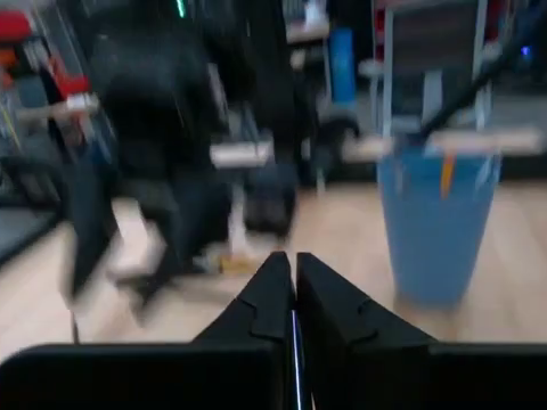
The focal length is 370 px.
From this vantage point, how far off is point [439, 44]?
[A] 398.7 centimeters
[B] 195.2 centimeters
[B] 195.2 centimeters
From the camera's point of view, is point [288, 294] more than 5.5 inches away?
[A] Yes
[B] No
[B] No
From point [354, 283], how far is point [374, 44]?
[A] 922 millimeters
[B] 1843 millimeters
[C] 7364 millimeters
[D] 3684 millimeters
[D] 3684 millimeters
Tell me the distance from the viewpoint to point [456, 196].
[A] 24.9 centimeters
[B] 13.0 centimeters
[A] 24.9 centimeters
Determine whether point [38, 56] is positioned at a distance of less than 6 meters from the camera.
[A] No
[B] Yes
[B] Yes
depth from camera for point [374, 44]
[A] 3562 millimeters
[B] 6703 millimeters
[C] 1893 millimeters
[A] 3562 millimeters
